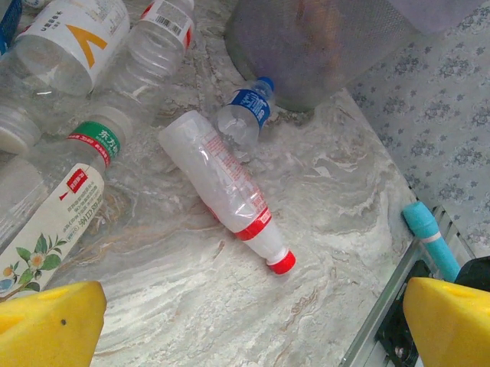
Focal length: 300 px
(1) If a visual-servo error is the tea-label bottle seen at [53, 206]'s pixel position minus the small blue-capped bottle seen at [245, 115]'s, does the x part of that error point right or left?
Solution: left
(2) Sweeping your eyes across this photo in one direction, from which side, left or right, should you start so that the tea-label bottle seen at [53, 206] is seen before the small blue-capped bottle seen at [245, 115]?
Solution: left
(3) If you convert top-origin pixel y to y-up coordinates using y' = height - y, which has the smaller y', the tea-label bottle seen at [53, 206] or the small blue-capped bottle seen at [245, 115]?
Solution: the tea-label bottle
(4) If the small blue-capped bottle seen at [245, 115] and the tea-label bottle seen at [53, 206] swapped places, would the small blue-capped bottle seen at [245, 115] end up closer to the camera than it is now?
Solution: yes
